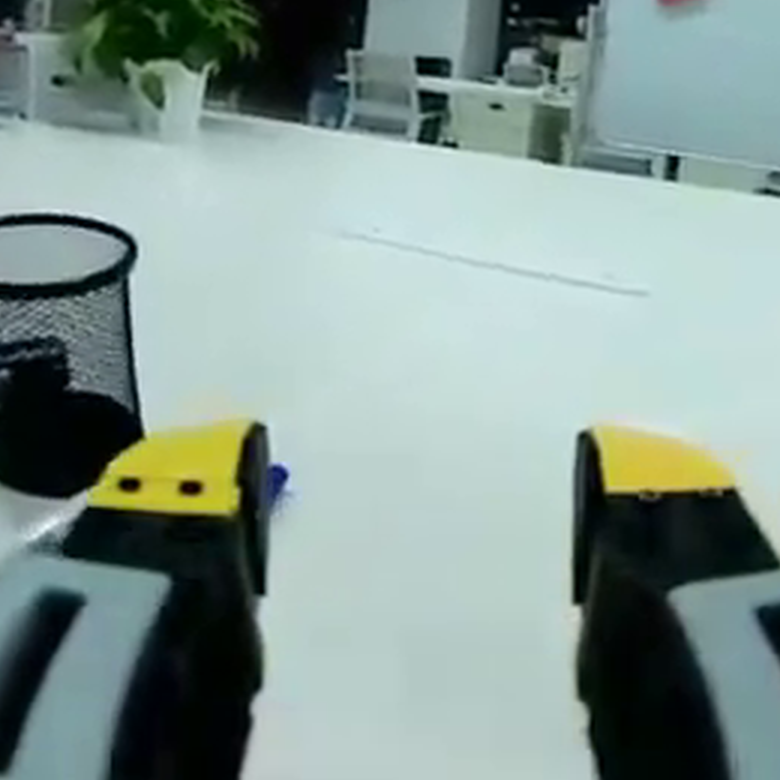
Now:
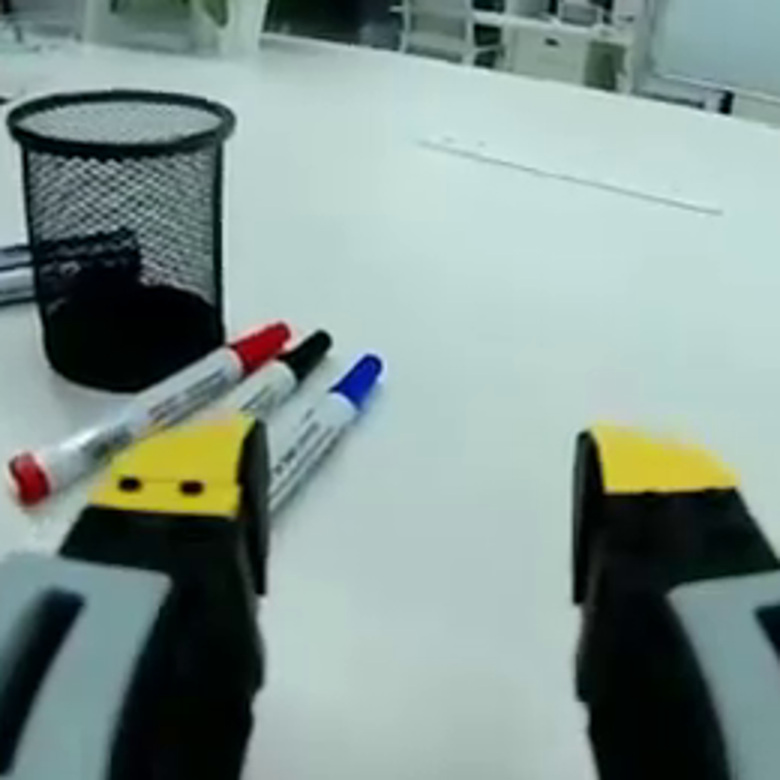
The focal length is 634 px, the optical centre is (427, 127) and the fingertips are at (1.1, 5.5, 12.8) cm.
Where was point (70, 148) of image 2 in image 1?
out of view
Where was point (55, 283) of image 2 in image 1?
out of view
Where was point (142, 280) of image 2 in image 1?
[69, 385]
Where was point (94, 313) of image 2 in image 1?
[22, 426]
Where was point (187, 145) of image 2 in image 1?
[90, 283]
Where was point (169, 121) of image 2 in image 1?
[77, 249]
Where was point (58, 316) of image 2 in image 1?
out of view
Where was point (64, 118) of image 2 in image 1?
out of view
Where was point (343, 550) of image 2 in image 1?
[291, 624]
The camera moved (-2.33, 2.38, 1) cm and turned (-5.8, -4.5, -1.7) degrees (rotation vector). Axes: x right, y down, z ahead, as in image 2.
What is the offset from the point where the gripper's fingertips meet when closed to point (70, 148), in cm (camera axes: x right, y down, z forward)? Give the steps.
Match in image 1: out of view, so can't triangulate
Depth ~ 17.7 cm
Right of the camera ~ -11.2 cm
Down from the camera ~ 0.7 cm
From the fingertips = (right, down, depth) - fingertips = (-11.2, 0.7, 17.7) - (1.1, 5.5, 12.8) = (-12.3, -4.8, 4.9) cm
Between the fingers? no
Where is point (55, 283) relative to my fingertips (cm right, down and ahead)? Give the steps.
Match in image 1: out of view, so can't triangulate
Depth ~ 19.4 cm
Right of the camera ~ -13.3 cm
Down from the camera ~ 5.6 cm
From the fingertips = (right, down, depth) - fingertips = (-13.3, 5.6, 19.4) - (1.1, 5.5, 12.8) = (-14.4, 0.1, 6.6) cm
Between the fingers? no
